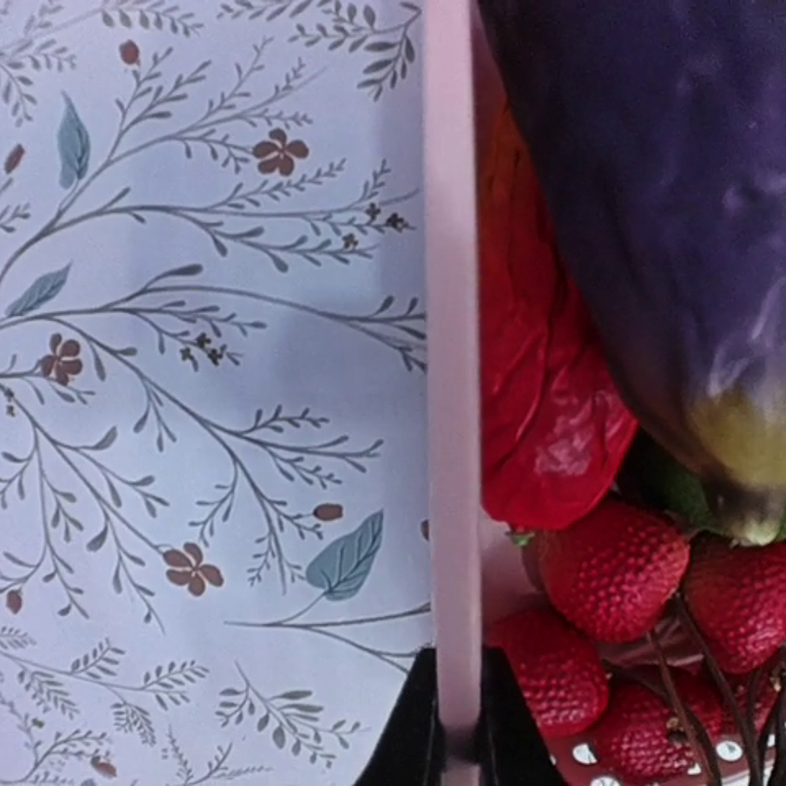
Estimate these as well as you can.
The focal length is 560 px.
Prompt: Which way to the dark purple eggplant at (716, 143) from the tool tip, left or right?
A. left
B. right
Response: B.

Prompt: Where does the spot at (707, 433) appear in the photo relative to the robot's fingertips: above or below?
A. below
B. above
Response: B.

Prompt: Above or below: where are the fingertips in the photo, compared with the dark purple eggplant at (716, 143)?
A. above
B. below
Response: B.

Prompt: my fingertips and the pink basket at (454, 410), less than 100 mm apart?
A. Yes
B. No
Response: A.

